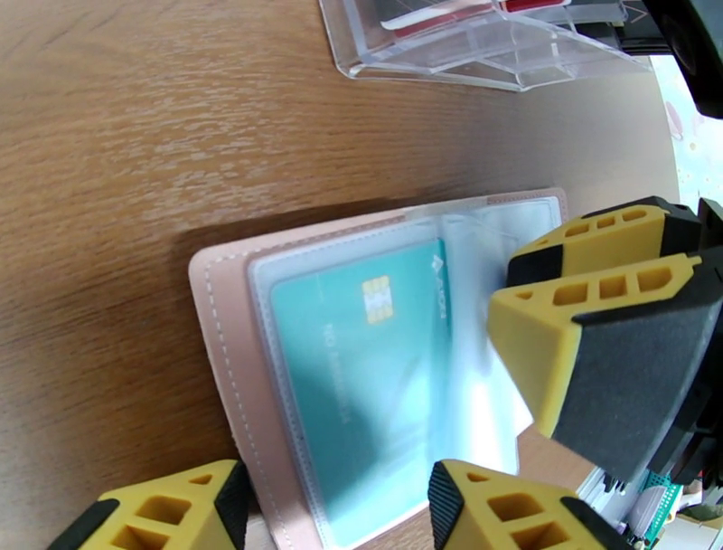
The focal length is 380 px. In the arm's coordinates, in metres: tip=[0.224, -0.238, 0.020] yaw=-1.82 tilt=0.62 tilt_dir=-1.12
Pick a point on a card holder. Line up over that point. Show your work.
Card holder: at (220, 298)
Going straight down, the gripper lands at: (338, 459)
Error right in the picture ≈ -0.029 m
Error up in the picture ≈ 0.045 m
Picture right, in the arm's axes = (cos(yaw), sin(yaw)) = (cos(-1.82), sin(-1.82)) = (-0.247, -0.969)
Picture up, in the arm's axes = (-sin(yaw), cos(yaw)) = (0.969, -0.247)
Move = error right · picture right + error up · picture up = -0.029 · (-0.247, -0.969) + 0.045 · (0.969, -0.247) = (0.051, 0.017) m
Goal = tip + move = (0.224, -0.238) + (0.051, 0.017) = (0.275, -0.221) m
Length of the move = √(0.051² + 0.017²) = 0.054 m
Already lined up (within 0.02 m)? 0.054 ≥ 0.02, so no
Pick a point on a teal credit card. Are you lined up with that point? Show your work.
Teal credit card: at (362, 379)
Going straight down, the gripper lands at: (338, 459)
Error right in the picture ≈ 0.007 m
Error up in the picture ≈ 0.022 m
Picture right, in the arm's axes = (cos(yaw), sin(yaw)) = (cos(-1.82), sin(-1.82)) = (-0.247, -0.969)
Picture up, in the arm's axes = (-sin(yaw), cos(yaw)) = (0.969, -0.247)
Move = error right · picture right + error up · picture up = 0.007 · (-0.247, -0.969) + 0.022 · (0.969, -0.247) = (0.020, -0.012) m
Goal = tip + move = (0.224, -0.238) + (0.020, -0.012) = (0.244, -0.250) m
Length of the move = √(0.020² + (-0.012)²) = 0.023 m
Lined up (within 0.02 m)? 0.023 ≥ 0.02, so no
